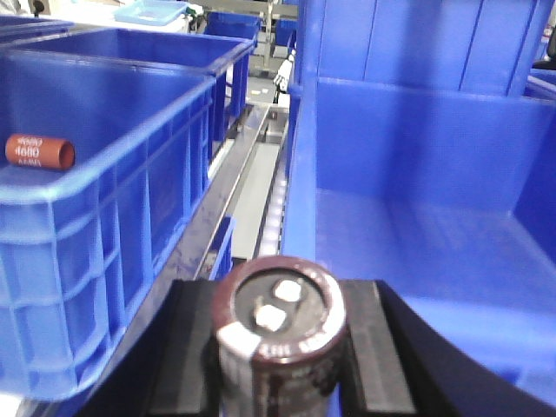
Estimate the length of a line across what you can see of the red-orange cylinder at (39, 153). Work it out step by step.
Physical span ≈ 4.3 cm
Endpoints: (38, 167), (42, 137)
Apparent span = sqrt((42 - 38)^2 + (167 - 137)^2) = 30 px
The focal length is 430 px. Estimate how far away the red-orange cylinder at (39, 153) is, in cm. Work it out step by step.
Distance = focal length * physical span / apparent span = 430 * 4.3 / 30 = 61.6 cm
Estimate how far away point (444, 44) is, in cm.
57.2
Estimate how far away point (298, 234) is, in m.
0.227
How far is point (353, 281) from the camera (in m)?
0.107
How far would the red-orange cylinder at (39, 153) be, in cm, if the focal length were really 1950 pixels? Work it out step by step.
Distance = focal length * physical span / apparent span = 1950 * 4.3 / 30 = 279.5 cm
